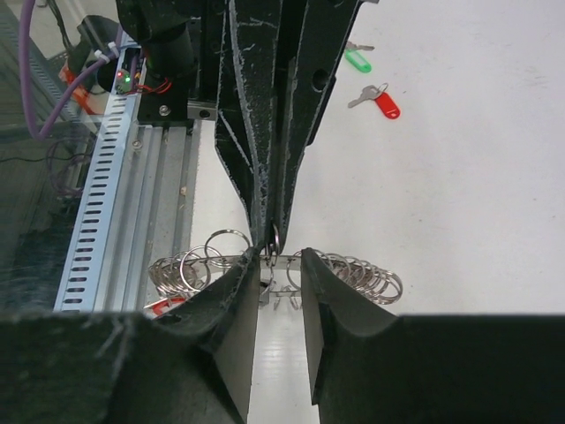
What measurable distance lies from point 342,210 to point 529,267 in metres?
0.206

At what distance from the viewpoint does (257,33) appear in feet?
0.448

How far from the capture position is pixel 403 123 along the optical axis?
1.453 ft

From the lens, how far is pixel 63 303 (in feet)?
1.102

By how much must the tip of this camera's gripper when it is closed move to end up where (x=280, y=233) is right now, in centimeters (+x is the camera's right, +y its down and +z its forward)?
(0.0, -0.9, 1.1)

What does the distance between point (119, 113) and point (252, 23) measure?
37.2 cm

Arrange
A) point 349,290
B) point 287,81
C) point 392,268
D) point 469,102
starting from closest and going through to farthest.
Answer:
point 349,290, point 287,81, point 392,268, point 469,102

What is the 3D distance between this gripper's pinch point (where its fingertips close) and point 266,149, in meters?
0.046

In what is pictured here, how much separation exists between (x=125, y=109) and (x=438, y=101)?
0.415m

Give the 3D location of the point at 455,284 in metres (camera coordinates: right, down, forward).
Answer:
(0.176, 0.072, 0.351)

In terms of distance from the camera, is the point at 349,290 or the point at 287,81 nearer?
the point at 349,290

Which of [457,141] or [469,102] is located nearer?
[457,141]

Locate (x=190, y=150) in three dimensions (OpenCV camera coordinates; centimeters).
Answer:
(-11.4, -7.8, 42.0)

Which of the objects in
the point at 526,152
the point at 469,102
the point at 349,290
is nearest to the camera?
the point at 349,290

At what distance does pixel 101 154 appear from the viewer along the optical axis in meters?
0.414

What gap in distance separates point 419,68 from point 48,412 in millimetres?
554

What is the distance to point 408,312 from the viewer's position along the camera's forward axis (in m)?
0.338

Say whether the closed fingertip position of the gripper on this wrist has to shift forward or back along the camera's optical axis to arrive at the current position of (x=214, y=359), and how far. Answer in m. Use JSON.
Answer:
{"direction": "back", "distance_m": 0.099}

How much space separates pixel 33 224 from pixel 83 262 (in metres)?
0.083

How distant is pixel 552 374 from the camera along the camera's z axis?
0.101 ft

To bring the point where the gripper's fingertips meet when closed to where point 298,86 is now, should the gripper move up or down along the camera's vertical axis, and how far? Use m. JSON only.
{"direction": "up", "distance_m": 0.073}

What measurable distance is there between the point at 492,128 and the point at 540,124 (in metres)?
0.068

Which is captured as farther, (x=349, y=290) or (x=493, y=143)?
(x=493, y=143)

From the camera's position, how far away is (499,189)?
40.3cm

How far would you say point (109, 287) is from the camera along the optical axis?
1.128 ft

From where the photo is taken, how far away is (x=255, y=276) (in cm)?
11.8

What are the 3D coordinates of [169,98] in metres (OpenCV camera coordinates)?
(-0.147, -0.150, 0.442)
